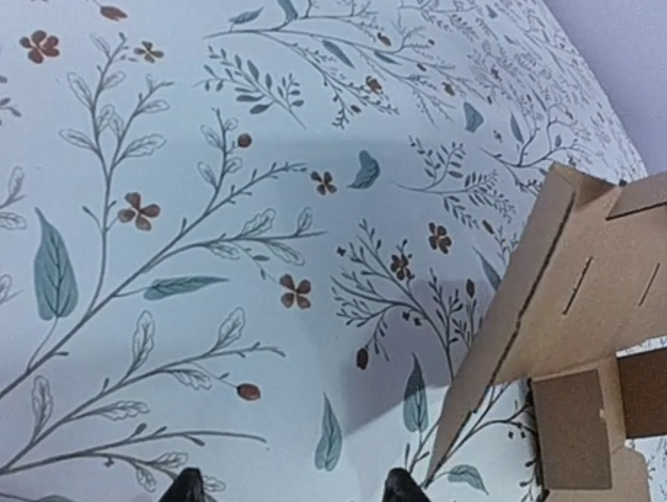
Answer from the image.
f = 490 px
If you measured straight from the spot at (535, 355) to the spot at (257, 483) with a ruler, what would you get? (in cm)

12.1 cm

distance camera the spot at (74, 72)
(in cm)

15.9 cm

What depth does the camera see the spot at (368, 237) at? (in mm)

212 mm

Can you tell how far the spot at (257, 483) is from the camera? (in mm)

141 mm

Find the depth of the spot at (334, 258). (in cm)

19.7 cm

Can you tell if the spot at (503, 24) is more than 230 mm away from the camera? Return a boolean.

True

